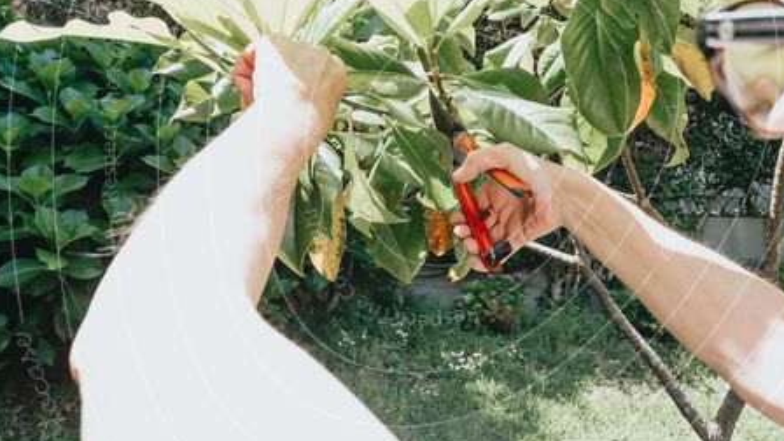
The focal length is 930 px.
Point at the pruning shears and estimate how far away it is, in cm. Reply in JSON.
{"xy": [466, 189], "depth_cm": 84.4}
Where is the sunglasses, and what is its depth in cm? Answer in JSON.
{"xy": [767, 53], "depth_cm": 58.9}
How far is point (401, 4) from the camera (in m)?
0.743
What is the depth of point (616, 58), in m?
0.765
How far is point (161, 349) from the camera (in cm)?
42.7
